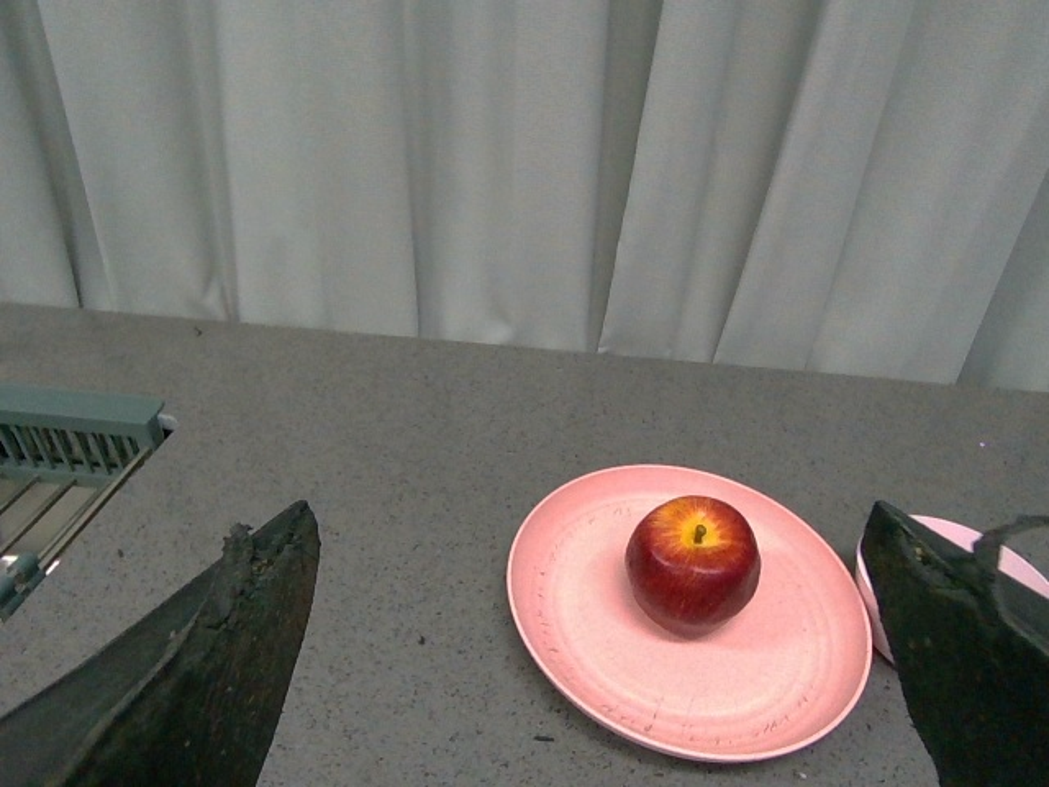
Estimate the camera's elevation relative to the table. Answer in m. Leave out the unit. 0.354
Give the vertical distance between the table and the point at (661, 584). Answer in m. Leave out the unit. 0.060
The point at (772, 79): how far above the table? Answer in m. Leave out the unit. 0.286
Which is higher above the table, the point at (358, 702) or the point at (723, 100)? point at (723, 100)
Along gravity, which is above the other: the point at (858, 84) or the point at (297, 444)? point at (858, 84)
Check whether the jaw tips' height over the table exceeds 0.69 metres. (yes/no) no
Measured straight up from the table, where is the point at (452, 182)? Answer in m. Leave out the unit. 0.175
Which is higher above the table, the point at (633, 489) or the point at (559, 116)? point at (559, 116)
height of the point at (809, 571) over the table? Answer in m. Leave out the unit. 0.019
